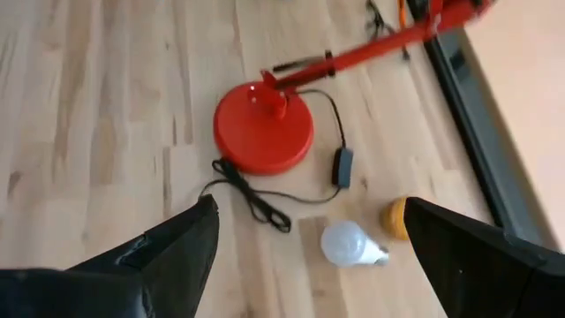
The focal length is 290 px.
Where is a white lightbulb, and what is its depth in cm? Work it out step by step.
Location: (350, 243)
Endpoints: (320, 245), (374, 241)
Size in the image = √((374 - 320)² + (245 - 241)²) = 54 px
Physical size ≈ 7.2 cm
Depth = focal length · physical size / size in the image = 290 · 7.2 / 54 = 38.7 cm
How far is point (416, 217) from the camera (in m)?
0.097
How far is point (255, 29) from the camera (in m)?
0.507
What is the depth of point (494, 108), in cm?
58.2
